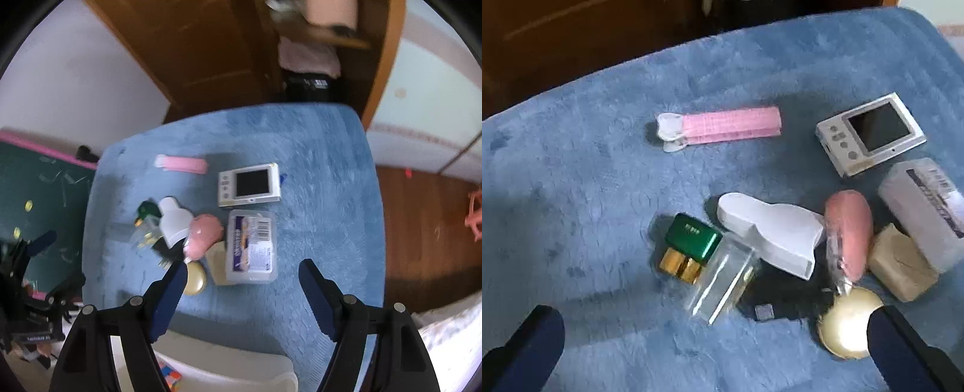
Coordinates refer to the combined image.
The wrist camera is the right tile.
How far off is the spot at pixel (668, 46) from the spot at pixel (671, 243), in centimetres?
That's roughly 116.9 cm.

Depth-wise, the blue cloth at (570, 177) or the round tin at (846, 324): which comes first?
The round tin, by the look of it.

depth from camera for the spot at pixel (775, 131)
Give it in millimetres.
Around 301 mm.

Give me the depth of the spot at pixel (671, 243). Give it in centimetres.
Maybe 24.7 cm.

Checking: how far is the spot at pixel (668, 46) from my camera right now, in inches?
It's 49.0 in away.

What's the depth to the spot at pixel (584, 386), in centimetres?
Close to 23.5 cm.

